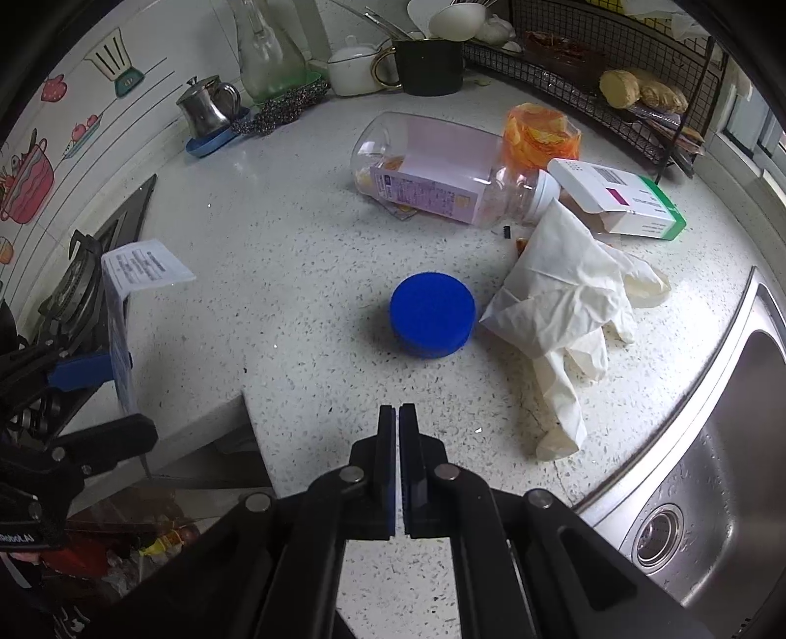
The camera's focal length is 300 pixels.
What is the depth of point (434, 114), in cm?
25.1
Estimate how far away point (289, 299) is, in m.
0.180
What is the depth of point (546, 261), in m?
0.125
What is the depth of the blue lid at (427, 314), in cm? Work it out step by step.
Physical span ≈ 4.2 cm
Opposite edges: (389, 318), (476, 311)
Span in pixels = √((476 − 389)² + (318 − 311)²) = 87 px
Distance from the camera = focal length × physical span / span in pixels = 300 × 4.2 / 87 = 14.5 cm
